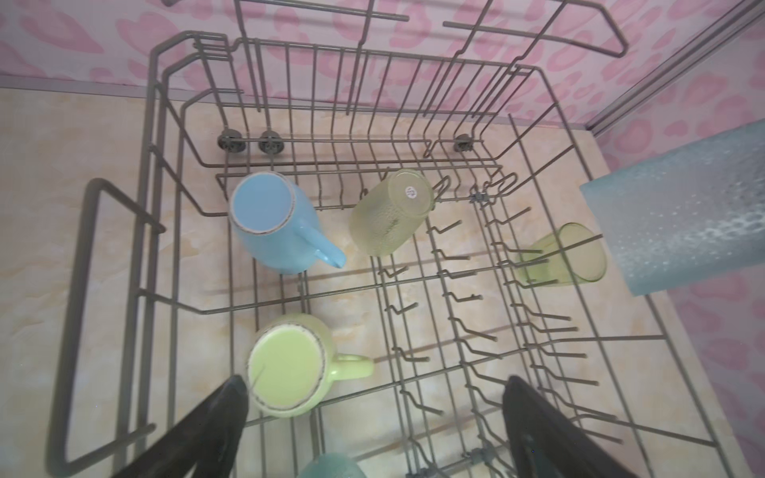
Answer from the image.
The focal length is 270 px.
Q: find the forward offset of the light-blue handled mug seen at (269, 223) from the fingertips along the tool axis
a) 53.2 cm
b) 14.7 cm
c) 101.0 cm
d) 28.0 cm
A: b
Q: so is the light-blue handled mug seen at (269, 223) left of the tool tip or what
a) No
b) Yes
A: b
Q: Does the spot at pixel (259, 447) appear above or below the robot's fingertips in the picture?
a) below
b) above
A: a
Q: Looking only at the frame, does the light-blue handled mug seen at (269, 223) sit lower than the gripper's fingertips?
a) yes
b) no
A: b
